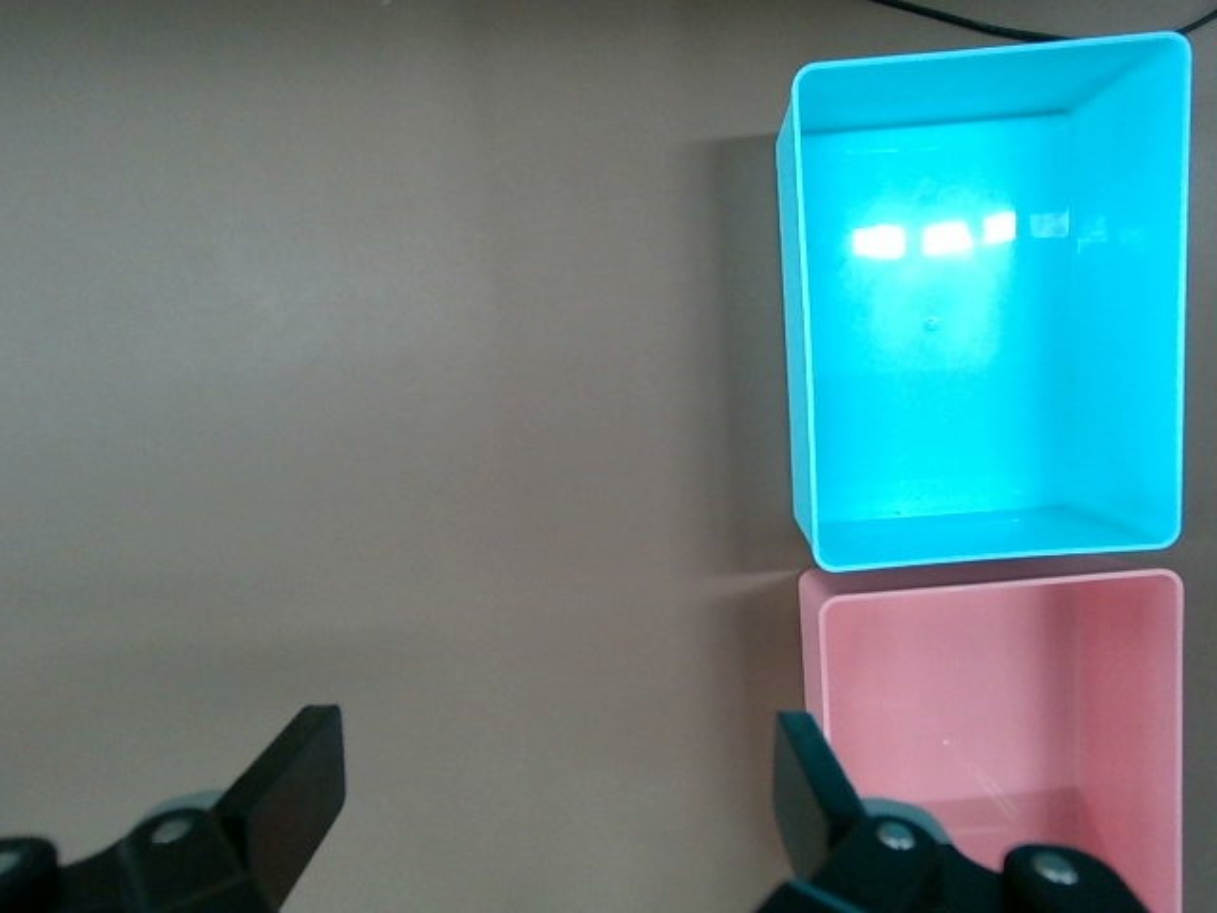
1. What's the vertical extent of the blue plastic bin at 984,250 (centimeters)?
Around 9.1cm.
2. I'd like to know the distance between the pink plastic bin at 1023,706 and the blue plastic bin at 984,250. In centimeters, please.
Around 36.7cm.
